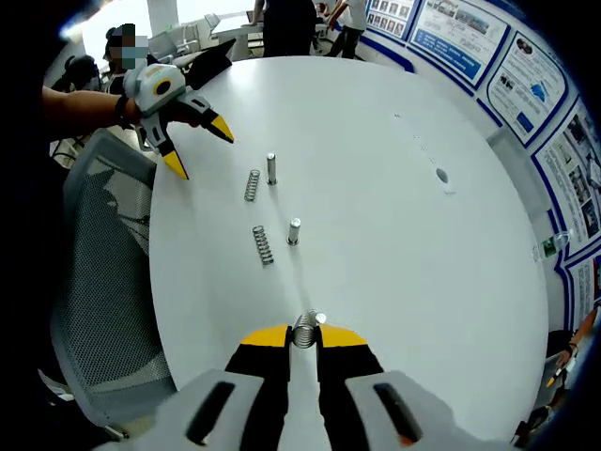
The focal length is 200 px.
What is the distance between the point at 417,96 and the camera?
537mm

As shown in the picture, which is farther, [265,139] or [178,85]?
[265,139]

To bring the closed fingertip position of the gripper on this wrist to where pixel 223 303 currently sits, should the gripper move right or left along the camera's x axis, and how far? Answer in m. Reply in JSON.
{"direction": "left", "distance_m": 0.108}

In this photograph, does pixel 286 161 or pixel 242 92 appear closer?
pixel 286 161

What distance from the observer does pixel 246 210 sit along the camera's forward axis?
0.28m

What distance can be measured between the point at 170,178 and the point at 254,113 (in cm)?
22.5

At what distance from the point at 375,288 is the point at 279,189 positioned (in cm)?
20.3

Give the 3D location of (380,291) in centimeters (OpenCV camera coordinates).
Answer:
(10.7, 8.3, 25.4)

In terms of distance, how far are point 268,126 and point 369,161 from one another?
0.21 metres

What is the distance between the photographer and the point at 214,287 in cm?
23.5

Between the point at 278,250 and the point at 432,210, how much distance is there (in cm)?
29.0

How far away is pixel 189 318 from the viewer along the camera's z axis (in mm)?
214

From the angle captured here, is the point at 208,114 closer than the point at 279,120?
Yes

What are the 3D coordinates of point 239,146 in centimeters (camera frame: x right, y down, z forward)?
(-11.8, -15.9, 32.8)

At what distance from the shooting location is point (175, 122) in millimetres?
352

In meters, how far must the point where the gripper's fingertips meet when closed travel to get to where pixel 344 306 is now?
0.13

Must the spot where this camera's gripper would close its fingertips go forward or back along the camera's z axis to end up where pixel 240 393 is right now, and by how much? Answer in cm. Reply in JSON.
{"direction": "back", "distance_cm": 8.1}

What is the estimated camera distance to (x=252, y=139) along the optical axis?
0.34 metres

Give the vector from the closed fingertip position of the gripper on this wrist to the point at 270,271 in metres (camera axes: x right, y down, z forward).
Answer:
(-0.047, -0.012, 0.126)

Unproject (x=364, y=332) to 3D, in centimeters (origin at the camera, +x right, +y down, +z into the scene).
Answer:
(8.1, 13.2, 23.1)

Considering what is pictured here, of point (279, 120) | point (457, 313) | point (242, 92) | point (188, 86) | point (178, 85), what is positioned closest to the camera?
point (178, 85)

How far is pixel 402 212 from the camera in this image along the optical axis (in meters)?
0.31

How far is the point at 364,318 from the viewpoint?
0.781 ft

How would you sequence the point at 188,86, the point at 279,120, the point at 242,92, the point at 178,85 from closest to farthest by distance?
the point at 178,85, the point at 188,86, the point at 279,120, the point at 242,92

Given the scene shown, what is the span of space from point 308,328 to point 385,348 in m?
0.18

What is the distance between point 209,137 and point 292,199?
0.23 meters

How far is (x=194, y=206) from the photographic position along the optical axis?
0.901ft
